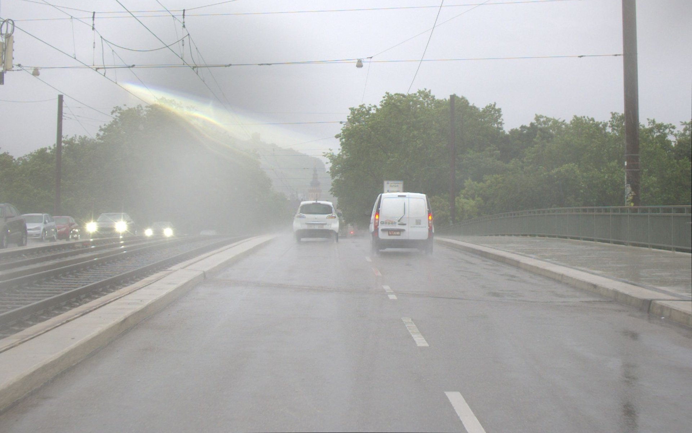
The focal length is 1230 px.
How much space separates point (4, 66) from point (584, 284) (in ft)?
75.5

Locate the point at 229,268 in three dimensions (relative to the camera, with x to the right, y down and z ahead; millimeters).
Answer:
(-2308, 1126, 24954)

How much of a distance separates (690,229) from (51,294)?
1830 cm

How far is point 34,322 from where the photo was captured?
14538 mm

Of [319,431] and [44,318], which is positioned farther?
[44,318]

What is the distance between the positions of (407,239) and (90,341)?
22.9 m

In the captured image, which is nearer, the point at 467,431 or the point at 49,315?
the point at 467,431

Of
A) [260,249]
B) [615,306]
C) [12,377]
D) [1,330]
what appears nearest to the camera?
[12,377]

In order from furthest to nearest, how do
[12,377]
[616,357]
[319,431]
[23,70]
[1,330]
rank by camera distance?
[23,70]
[1,330]
[616,357]
[12,377]
[319,431]

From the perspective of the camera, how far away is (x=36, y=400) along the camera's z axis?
930 centimetres

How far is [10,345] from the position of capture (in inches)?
442

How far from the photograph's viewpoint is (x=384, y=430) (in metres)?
8.25

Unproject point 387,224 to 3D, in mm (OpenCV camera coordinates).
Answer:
(1206, 348, 34085)

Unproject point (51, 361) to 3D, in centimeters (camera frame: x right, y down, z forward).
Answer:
(-243, 123, 1025)

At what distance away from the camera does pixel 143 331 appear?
553 inches

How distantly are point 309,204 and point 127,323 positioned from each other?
1356 inches

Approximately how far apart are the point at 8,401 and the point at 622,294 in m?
11.9

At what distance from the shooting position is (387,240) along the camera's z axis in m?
33.8

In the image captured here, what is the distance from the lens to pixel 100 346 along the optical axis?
38.6 feet

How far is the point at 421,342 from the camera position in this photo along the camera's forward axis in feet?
43.3

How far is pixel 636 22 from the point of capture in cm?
3793

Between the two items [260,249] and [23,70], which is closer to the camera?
[260,249]

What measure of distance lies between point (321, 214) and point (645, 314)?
3136 centimetres
